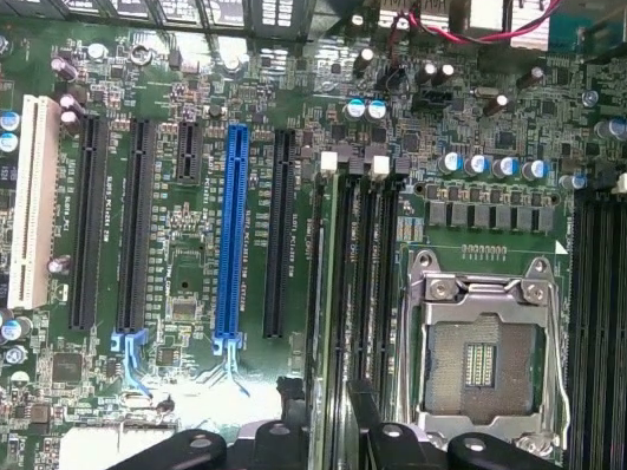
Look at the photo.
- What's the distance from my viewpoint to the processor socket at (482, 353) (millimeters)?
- Roughly 215 mm.
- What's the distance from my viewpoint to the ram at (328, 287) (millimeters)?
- Roughly 208 mm.
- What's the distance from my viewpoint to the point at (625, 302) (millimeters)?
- Roughly 223 mm.
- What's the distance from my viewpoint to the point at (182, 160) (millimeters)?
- Roughly 193 mm.
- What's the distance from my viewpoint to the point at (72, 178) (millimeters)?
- Roughly 197 mm.
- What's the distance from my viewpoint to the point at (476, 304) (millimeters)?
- Roughly 211 mm.
